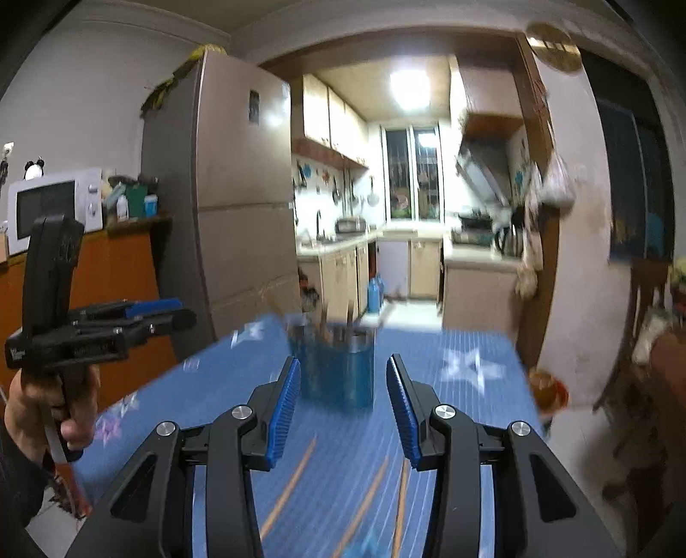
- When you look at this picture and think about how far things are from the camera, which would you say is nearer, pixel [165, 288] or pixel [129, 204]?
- pixel [129, 204]
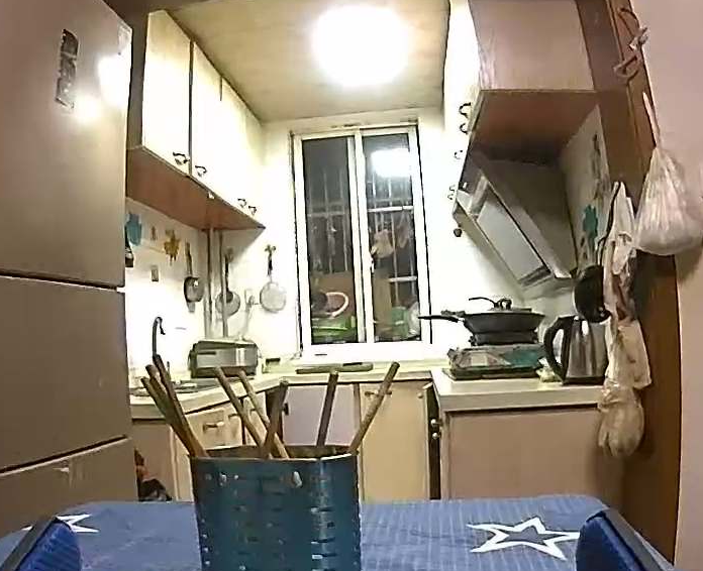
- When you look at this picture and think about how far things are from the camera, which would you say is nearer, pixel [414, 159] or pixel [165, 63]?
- pixel [165, 63]
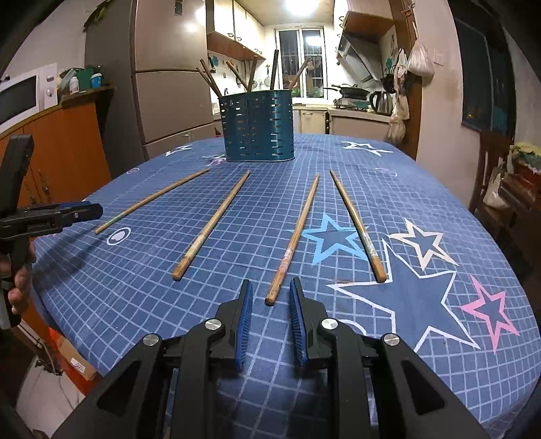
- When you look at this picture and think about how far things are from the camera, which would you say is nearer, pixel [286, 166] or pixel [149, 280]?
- pixel [149, 280]
